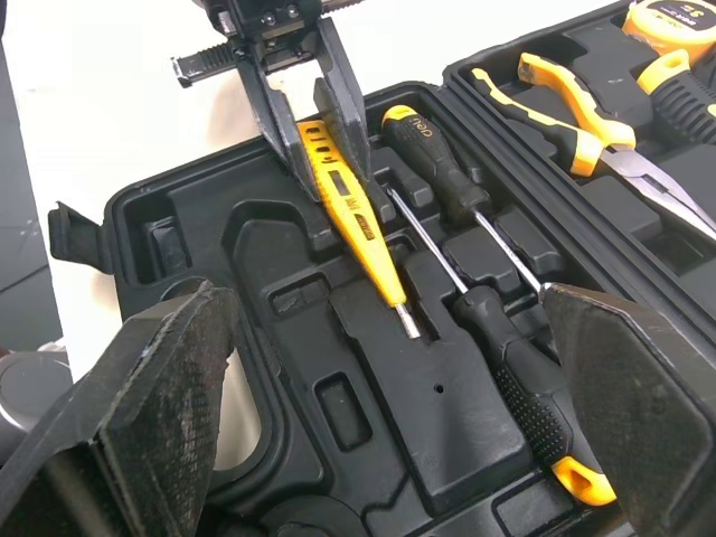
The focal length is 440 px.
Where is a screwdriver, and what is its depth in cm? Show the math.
Position in the image: (347, 204)
Endpoints: (343, 238), (377, 221)
Apparent span = √((377 - 343)² + (238 - 221)²) = 38 px
Real span ≈ 1.6 cm
Distance from the camera = focal length × real span / apparent span = 440 × 1.6 / 38 = 18.5 cm
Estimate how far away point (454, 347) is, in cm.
16.3
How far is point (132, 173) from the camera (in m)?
0.248
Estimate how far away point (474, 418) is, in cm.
14.7
